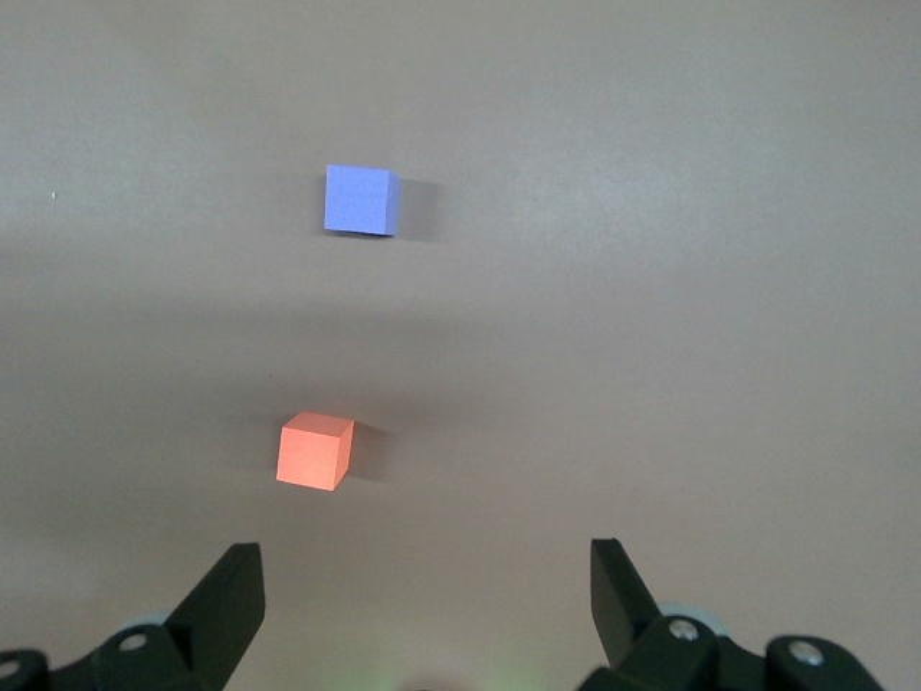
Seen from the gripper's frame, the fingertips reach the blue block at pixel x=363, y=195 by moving 8.1 centimetres left, 16.1 centimetres up and 38.3 centimetres forward.
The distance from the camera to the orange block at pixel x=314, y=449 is 57.7 centimetres.
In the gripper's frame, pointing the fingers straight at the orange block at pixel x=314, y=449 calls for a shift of 14.1 centimetres left and 9.4 centimetres down.
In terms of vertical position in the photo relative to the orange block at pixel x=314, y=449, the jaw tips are further down.
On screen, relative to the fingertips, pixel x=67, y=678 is lower.
